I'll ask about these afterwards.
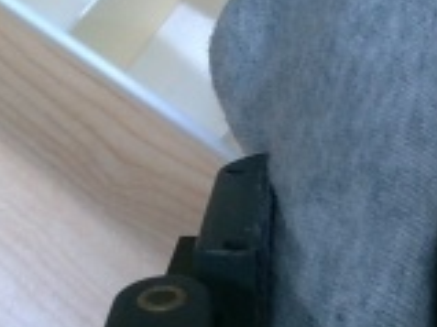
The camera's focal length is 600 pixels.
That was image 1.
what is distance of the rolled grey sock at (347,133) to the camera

81 mm

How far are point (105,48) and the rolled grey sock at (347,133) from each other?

141 mm

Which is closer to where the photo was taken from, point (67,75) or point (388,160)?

Point (388,160)

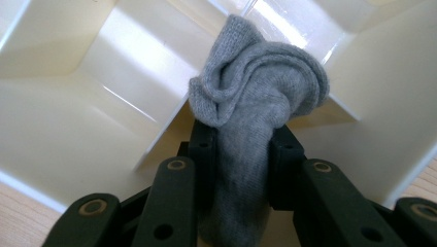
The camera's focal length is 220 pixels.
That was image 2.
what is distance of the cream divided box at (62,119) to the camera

84 mm

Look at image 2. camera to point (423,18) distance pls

86 mm

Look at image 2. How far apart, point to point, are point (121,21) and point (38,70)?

46 mm

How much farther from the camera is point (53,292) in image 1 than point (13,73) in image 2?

137 mm

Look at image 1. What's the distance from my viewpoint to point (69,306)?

218 mm

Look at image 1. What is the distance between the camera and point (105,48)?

206 mm

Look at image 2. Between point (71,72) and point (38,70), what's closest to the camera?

Point (38,70)

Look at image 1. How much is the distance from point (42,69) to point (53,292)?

83 mm

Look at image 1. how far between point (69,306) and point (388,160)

166 mm

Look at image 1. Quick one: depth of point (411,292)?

77 mm

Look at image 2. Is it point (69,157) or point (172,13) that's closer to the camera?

Point (69,157)

